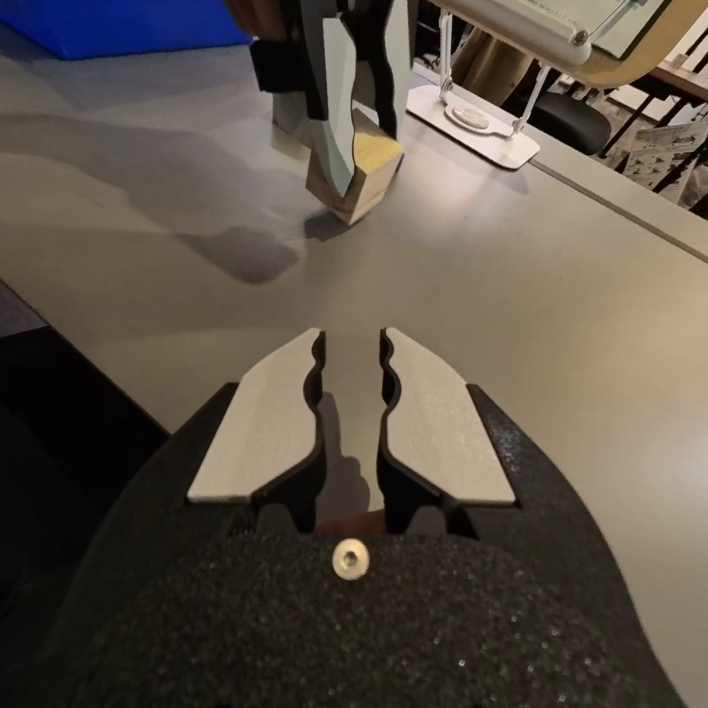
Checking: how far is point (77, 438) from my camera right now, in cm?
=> The distance from the camera to point (77, 438) is 23.8 centimeters.
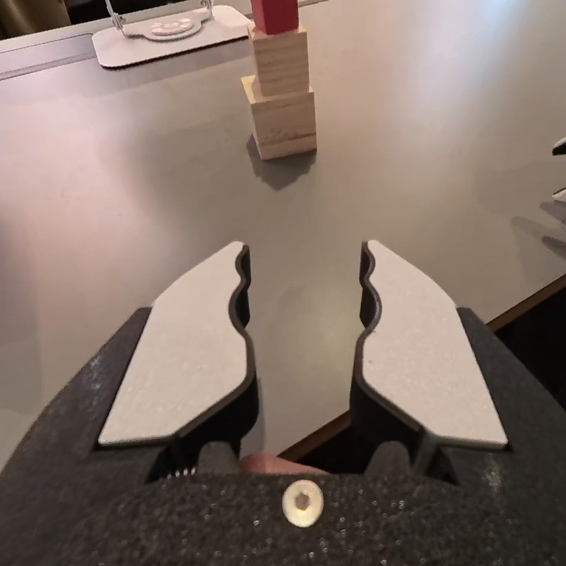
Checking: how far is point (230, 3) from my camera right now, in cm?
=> The distance from the camera to point (230, 3) is 57.9 centimeters.
